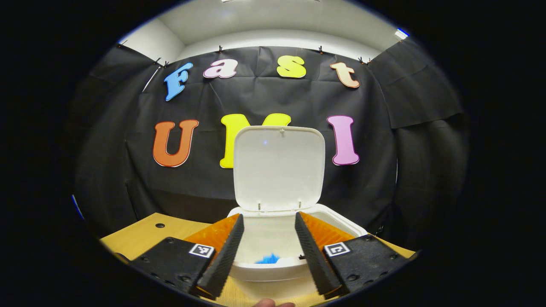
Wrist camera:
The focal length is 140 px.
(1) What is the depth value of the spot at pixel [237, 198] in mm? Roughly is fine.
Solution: 259
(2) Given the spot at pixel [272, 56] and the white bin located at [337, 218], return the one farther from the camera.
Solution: spot at pixel [272, 56]
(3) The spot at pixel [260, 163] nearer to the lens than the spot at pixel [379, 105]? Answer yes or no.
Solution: Yes.
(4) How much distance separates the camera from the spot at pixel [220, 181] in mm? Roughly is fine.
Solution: 559
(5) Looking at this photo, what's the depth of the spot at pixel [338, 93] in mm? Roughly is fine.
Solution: 647
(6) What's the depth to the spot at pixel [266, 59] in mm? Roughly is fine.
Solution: 638
